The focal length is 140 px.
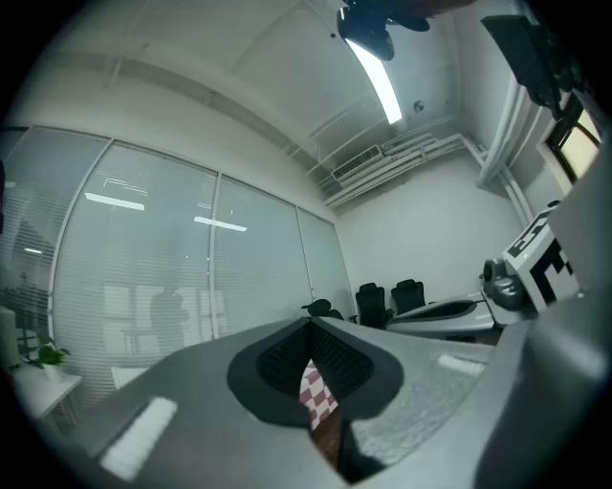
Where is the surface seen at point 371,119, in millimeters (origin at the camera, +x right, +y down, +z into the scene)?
(982, -1945, 1715)

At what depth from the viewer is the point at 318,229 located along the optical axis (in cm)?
221.9

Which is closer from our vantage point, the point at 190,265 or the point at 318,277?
the point at 190,265

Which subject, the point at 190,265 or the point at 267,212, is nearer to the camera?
the point at 190,265

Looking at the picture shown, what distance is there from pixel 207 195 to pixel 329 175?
239.3 centimetres

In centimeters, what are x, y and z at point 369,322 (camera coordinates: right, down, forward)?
(96.3, 122.4, 200.5)

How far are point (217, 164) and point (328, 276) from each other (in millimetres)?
1874

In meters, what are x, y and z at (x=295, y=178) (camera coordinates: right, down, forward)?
(-0.216, -1.095, 2.233)

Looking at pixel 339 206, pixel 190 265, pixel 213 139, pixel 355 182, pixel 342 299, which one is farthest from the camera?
pixel 339 206

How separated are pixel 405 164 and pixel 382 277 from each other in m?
1.892

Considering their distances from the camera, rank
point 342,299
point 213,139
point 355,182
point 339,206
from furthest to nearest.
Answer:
point 339,206 > point 355,182 > point 342,299 > point 213,139

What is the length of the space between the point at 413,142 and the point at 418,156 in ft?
0.736

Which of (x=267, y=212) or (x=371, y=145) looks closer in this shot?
(x=267, y=212)

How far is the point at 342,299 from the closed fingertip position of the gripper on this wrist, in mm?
2142

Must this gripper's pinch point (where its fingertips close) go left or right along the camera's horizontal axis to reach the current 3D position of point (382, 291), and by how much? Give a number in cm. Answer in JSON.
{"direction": "right", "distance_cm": 118.1}

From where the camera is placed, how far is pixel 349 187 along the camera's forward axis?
2.374m

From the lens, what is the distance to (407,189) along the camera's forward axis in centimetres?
218.8

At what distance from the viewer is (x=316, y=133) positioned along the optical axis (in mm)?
1881

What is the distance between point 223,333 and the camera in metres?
0.777

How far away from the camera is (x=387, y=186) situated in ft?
7.986

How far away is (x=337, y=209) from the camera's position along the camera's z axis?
9.827 ft

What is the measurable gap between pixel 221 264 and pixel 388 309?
2322mm

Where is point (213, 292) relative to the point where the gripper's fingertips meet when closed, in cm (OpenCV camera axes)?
(-63.7, 26.8, 72.5)

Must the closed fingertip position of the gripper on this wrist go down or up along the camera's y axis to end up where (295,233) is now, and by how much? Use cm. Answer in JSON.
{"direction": "up", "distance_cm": 19.0}

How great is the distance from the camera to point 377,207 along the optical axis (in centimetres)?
248.8

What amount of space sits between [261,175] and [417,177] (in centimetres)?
261.9

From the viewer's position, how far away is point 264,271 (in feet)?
4.025
